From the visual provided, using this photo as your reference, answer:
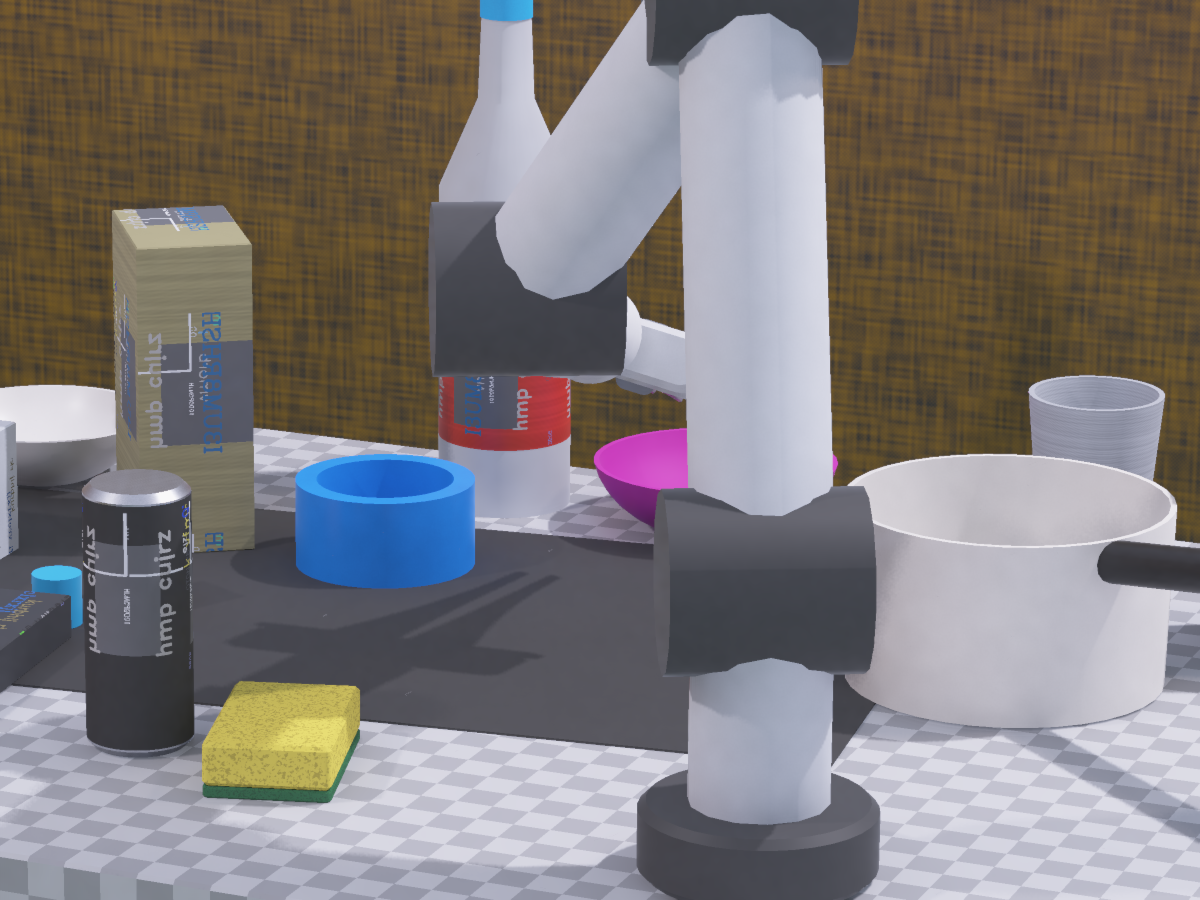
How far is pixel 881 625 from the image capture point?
244.4 centimetres

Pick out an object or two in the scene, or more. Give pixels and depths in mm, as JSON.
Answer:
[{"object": "can", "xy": [138, 612], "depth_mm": 2348}, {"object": "bowl", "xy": [60, 432], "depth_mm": 2890}]

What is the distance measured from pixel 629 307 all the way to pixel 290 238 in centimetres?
81.2

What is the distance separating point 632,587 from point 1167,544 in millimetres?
334

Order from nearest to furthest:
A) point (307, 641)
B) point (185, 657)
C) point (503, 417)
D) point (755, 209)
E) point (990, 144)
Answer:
point (755, 209) < point (185, 657) < point (307, 641) < point (503, 417) < point (990, 144)

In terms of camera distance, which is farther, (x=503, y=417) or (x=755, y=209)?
(x=503, y=417)

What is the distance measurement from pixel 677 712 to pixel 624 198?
29.9cm

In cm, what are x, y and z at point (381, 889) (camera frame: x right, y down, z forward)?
(-9.9, 20.0, 220.3)

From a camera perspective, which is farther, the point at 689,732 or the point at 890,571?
the point at 890,571

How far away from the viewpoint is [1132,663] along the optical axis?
2441mm

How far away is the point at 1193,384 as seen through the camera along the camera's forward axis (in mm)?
3024

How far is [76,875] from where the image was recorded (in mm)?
2230

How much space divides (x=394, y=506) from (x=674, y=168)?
0.416 m

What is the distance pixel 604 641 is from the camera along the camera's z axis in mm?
2552

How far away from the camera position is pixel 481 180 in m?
2.727

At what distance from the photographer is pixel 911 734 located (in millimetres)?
2417

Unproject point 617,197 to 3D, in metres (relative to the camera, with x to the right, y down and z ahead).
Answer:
(0.008, -0.119, 2.281)

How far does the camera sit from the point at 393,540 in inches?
103.58
